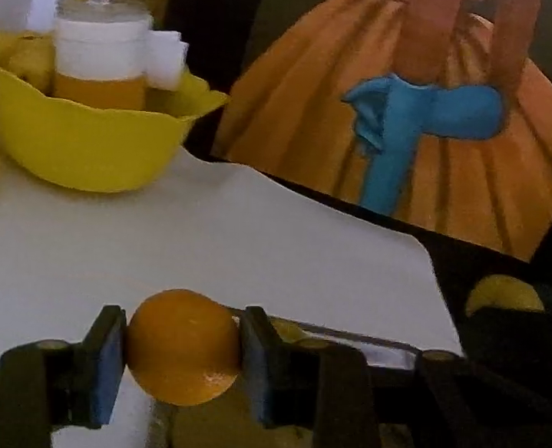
Pick the farther one: the point at 13,112 or the point at 249,109. Answer in a sentence.

From the camera's viewpoint, the farther of the point at 13,112 and the point at 249,109 is the point at 249,109.

Which object has the greater depth, the point at 339,254 or the point at 442,188? Answer in a sentence.

When the point at 339,254 and the point at 442,188 are compared by camera distance, the farther is the point at 442,188.

i need the depth for the point at 526,12
I need it in m. Answer in a sentence.

Along the camera's viewing axis, the point at 526,12 is 0.752 metres out.

Estimate the real-world distance between the point at 13,112 and the point at 339,254. I need it in m. Answer in a sentence.

Measured in 3D, the distance from the point at 13,112 to the point at 339,254 is 0.323 metres.

